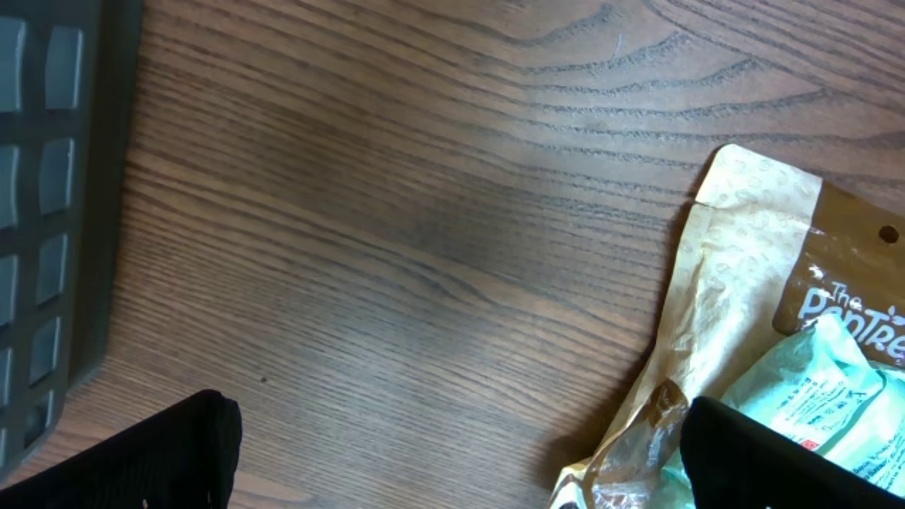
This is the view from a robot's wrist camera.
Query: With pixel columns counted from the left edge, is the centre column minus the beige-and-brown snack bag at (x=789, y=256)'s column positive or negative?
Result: negative
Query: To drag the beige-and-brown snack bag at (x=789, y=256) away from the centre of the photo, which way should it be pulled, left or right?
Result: right
